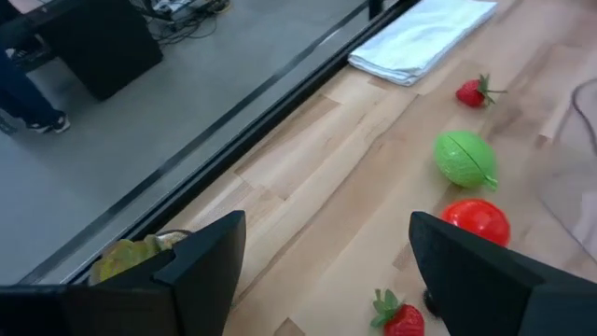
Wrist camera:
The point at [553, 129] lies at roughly thirty-three centimetres from the camera.
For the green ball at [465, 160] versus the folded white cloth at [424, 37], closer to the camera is the green ball.
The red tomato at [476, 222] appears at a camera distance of twenty-five centimetres.
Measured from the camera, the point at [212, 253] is seven centimetres away.
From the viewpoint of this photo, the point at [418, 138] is thirty-six centimetres away.
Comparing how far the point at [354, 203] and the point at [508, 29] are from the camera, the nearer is the point at [354, 203].
